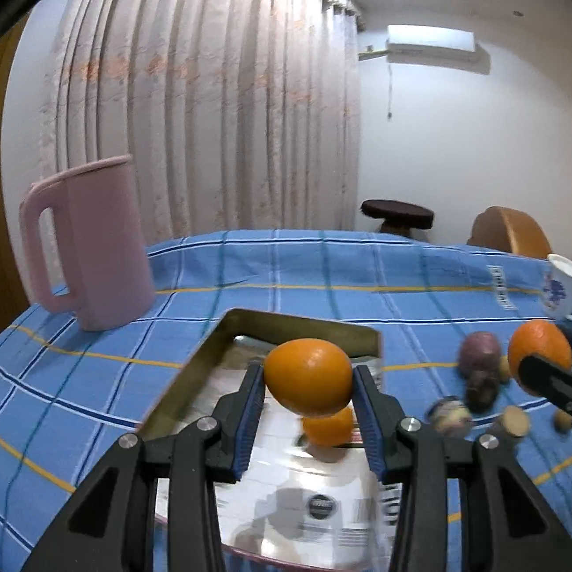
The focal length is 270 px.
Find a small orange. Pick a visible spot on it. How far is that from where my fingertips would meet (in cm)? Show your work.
Where the fingertips would meet: at (305, 373), depth ≈ 13.1 cm
Small orange: at (306, 372), depth ≈ 10.2 cm
Ahead = object depth - fingertip depth = 10.2 - 13.1 = -2.9 cm
Right of the fingertips ≈ 0.1 cm
Down from the fingertips ≈ -0.8 cm
Total distance = √(ahead² + right² + down²) = √((-2.9)² + 0.1² + (-0.8)²) = 3.0 cm
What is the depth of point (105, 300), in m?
0.27
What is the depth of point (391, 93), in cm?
187.4
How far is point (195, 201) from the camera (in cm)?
110.4
